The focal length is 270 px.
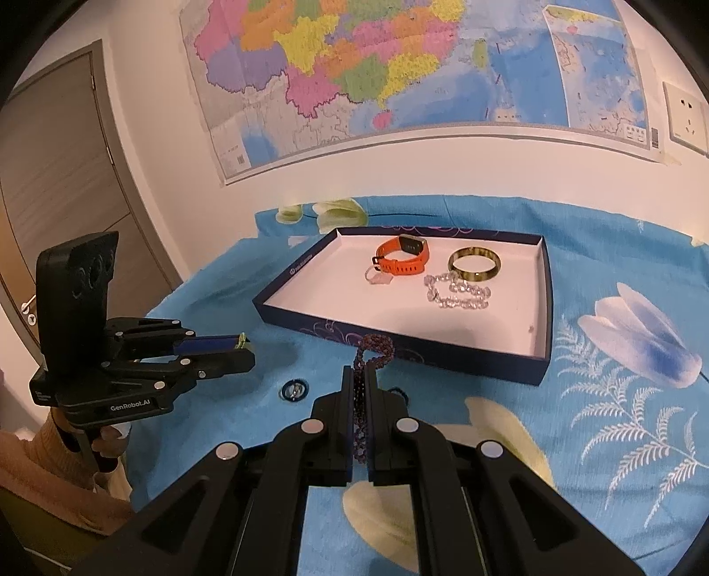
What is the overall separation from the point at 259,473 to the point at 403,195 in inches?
17.38

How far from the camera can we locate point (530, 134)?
25.2 cm

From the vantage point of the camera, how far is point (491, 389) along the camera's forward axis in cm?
17.4

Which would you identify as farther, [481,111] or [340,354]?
[481,111]

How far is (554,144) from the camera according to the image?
9.46 inches

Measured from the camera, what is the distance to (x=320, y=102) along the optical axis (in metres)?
0.37

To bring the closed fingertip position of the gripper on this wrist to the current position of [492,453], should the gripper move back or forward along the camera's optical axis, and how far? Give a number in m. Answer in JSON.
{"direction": "back", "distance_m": 0.067}

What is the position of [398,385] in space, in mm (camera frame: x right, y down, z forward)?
(32, 61, 203)

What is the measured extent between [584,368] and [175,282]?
156.8 cm

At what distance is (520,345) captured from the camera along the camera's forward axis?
0.637 ft

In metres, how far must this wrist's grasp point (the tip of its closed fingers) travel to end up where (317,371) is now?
0.11

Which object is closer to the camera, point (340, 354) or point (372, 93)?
point (340, 354)

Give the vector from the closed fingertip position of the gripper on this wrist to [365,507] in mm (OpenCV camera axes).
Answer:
(4, 87, 5)

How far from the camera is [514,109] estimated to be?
0.24 m

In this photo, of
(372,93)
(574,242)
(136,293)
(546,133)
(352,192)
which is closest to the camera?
(546,133)

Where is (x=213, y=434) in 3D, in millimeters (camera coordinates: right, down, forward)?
(-128, 115, 201)

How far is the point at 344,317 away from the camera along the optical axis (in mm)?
284

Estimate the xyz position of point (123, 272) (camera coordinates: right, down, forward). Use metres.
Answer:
(-1.098, -0.160, 0.928)

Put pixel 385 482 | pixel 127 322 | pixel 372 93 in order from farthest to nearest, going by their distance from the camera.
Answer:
pixel 372 93 > pixel 127 322 > pixel 385 482

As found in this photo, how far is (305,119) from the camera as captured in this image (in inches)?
16.10

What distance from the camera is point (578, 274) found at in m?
0.23

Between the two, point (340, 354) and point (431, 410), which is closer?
point (431, 410)

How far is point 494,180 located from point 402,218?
0.533ft

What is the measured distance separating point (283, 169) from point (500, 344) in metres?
0.53

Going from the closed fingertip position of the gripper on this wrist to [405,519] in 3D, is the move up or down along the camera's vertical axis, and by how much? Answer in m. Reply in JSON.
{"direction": "down", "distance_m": 0.088}

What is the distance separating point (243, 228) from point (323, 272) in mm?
504

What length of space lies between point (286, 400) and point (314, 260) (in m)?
0.22
